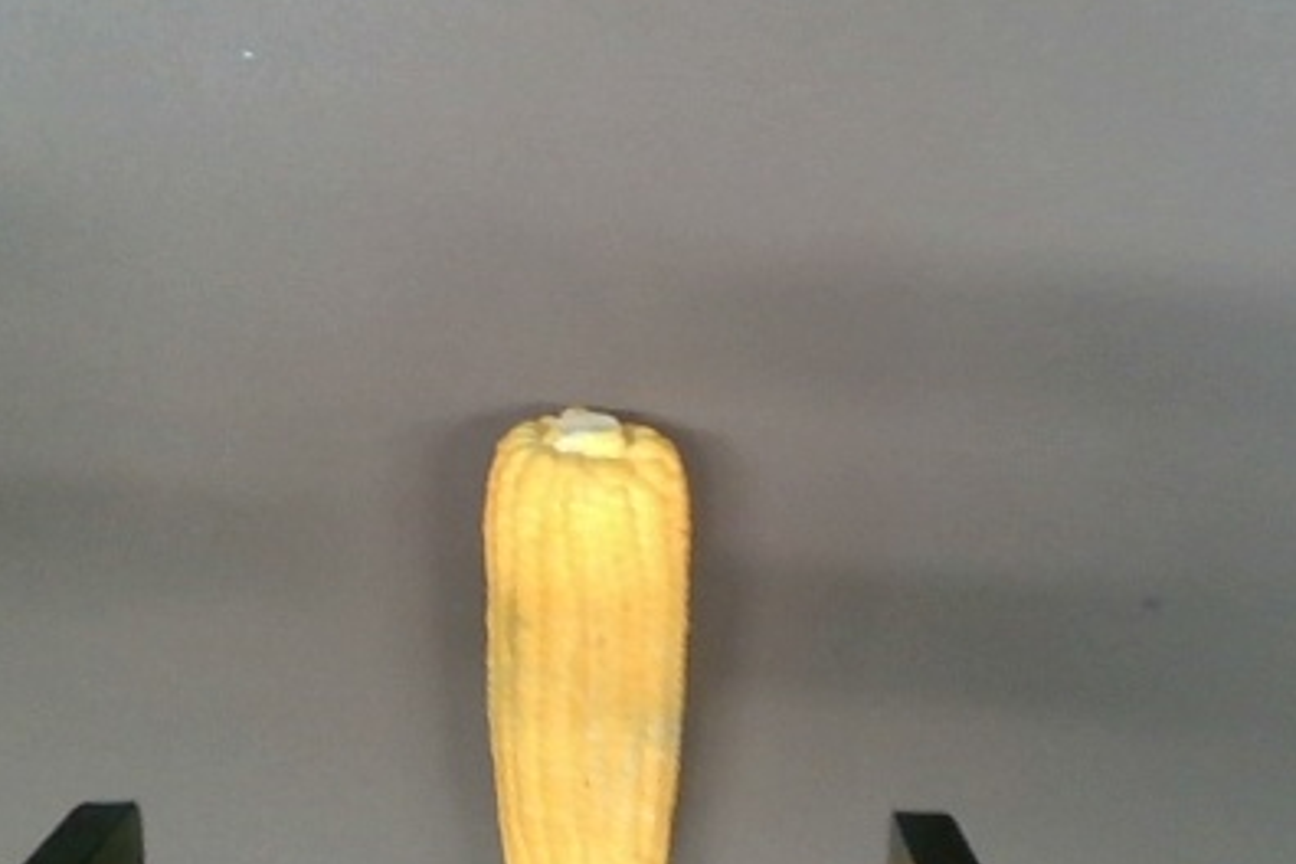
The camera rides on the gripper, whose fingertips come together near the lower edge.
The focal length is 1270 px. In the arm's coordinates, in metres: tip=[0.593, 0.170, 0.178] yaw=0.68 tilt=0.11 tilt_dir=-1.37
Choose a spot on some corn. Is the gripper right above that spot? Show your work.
Corn: at (584, 489)
Spot straight below the gripper: (588, 512)
Offset right in the picture: about -0.001 m
Offset up in the picture: about 0.005 m
Picture right, in the arm's axes = (cos(yaw), sin(yaw)) = (cos(0.68), sin(0.68)) = (0.778, 0.629)
Picture up, in the arm's axes = (-sin(yaw), cos(yaw)) = (-0.629, 0.778)
Move = offset right * picture right + offset up * picture up = -0.001 * (0.778, 0.629) + 0.005 * (-0.629, 0.778) = (-0.004, 0.003) m
New position = tip + move = (0.593, 0.170) + (-0.004, 0.003) = (0.589, 0.173) m
Length of the move = sqrt((-0.004)^2 + 0.003^2) = 0.005 m
Lined up (within 0.02 m)? 0.005 < 0.02, so yes
